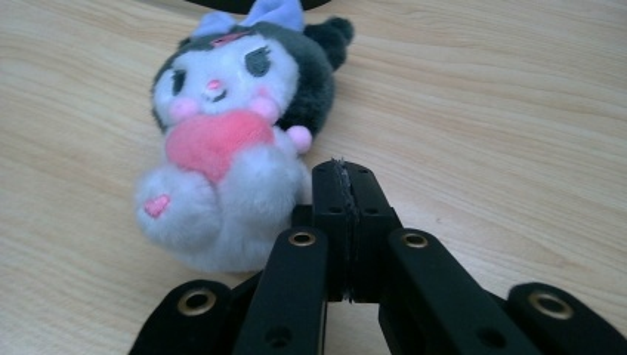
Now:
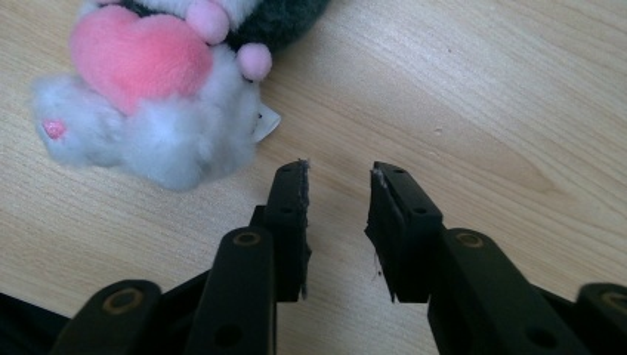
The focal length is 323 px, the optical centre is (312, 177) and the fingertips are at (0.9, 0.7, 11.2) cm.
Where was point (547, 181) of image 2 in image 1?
[557, 255]
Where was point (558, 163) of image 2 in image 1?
[556, 238]
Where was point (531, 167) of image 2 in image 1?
[535, 244]
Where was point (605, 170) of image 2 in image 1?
[602, 241]
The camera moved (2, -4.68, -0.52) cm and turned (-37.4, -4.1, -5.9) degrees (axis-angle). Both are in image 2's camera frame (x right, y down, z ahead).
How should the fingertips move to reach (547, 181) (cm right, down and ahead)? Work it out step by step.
In image 1: (557, 255)
Lens distortion: small
With the camera's turn undone = (557, 255) rotated by (37.4, 4.1, 5.9) degrees = (607, 63)
Parallax in y = 63 − 181 = -118 px
Pixels from centre = 63 − 177 = -114 px
Depth = (focal length × move down − pixels from centre × move ahead) / parallax = (323 × (-4.68) − (-114) × (-0.52)) / (-118) = (-1511.64 − 59.28) / (-118) = -1570.92 / (-118) = 13.3 cm
Right of the camera = (x − centre x) × depth / focal length = (547 − 312) × 13.3 / 323 = 9.7 cm
Down from the camera = (y − centre y) × depth / focal length = (181 − 177) × 13.3 / 323 = 0.2 cm
From the fingertips = (right, down, depth) − fingertips = (9.7, 0.2, 13.3) − (0.9, 0.7, 11.2) = (8.8, -0.5, 2.1) cm
Would closing now pinch that exact spot? no
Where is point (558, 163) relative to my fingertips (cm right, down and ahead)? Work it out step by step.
In image 1: (556, 238)
Lens distortion: small
With the camera's turn undone = (556, 238) rotated by (37.4, 4.1, 5.9) degrees = (618, 44)
Parallax in y = 44 − 163 = -119 px
Pixels from centre = 44 − 177 = -133 px
Depth = (focal length × move down − pixels from centre × move ahead) / parallax = (323 × (-4.68) − (-133) × (-0.52)) / (-119) = (-1511.64 − 69.16) / (-119) = -1580.8 / (-119) = 13.3 cm
Right of the camera = (x − centre x) × depth / focal length = (558 − 312) × 13.3 / 323 = 10.1 cm
Down from the camera = (y − centre y) × depth / focal length = (163 − 177) × 13.3 / 323 = -0.6 cm
From the fingertips = (right, down, depth) − fingertips = (10.1, -0.6, 13.3) − (0.9, 0.7, 11.2) = (9.2, -1.3, 2.1) cm
Would closing now pinch that exact spot? no
